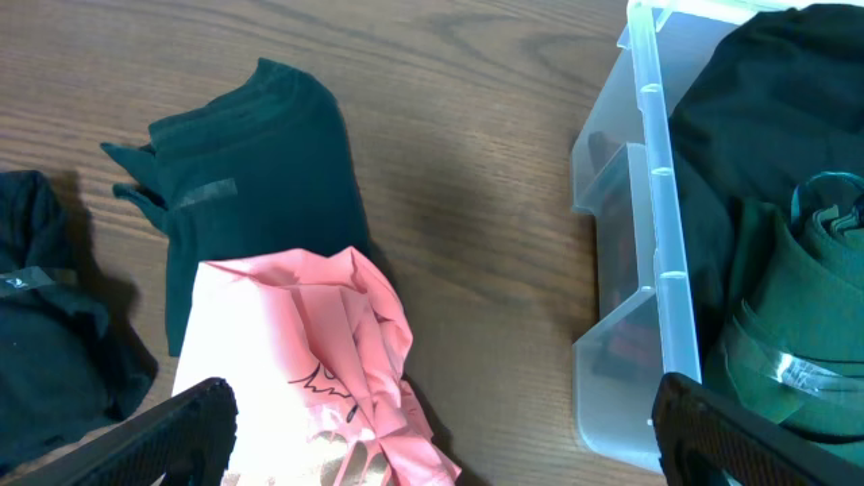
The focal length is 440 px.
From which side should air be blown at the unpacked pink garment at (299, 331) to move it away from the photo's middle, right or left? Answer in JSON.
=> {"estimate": "right"}
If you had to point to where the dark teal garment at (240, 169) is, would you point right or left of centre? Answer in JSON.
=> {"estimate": "left"}
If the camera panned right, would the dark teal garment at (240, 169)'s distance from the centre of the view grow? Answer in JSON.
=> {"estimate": "yes"}
